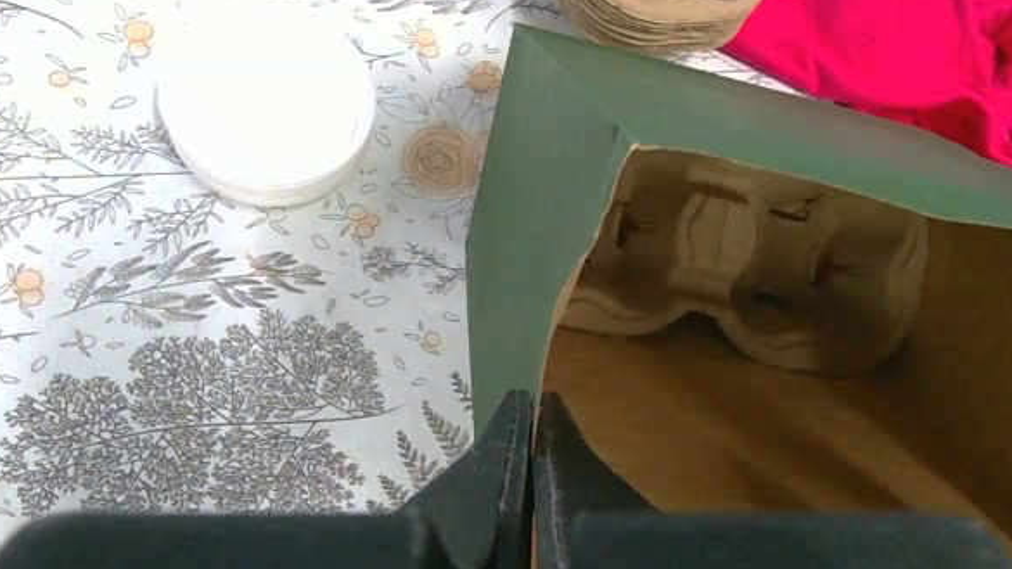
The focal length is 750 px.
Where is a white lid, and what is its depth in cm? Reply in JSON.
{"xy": [265, 95], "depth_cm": 33.7}
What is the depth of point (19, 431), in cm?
30.3
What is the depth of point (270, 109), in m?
0.336
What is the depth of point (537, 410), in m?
0.129
